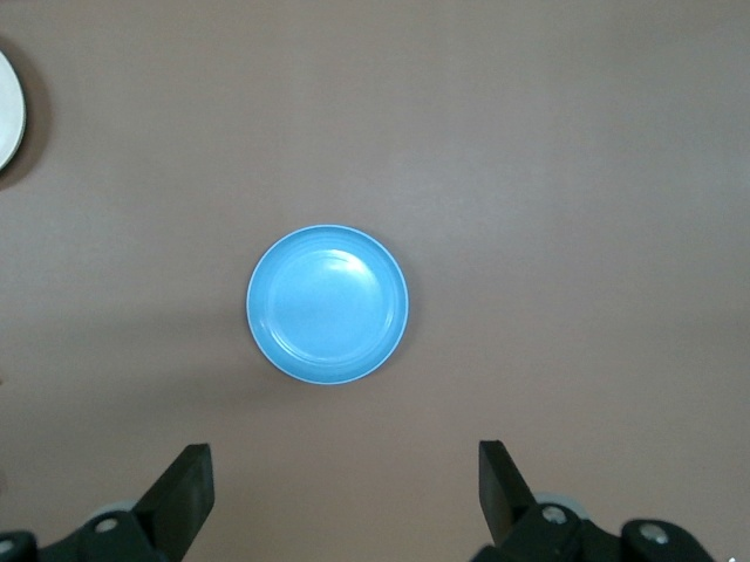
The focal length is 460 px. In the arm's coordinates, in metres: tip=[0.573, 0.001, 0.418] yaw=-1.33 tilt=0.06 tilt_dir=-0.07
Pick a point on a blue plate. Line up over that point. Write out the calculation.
Blue plate: at (326, 305)
Spot straight below the gripper: (360, 310)
Gap right in the image ≈ -0.043 m
Gap up in the image ≈ 0.008 m
Image right, in the arm's axes = (cos(yaw), sin(yaw)) = (cos(-1.33), sin(-1.33)) = (0.238, -0.971)
Image up, in the arm's axes = (-sin(yaw), cos(yaw)) = (0.971, 0.238)
Move = gap right × image right + gap up × image up = -0.043 × (0.238, -0.971) + 0.008 × (0.971, 0.238) = (-0.002, 0.044) m
Target = tip + move = (0.573, 0.001) + (-0.002, 0.044) = (0.571, 0.045) m
Distance to move = √((-0.002)² + 0.044²) = 0.044 m
Lined up already (within 0.02 m)? 0.044 ≥ 0.02, so no
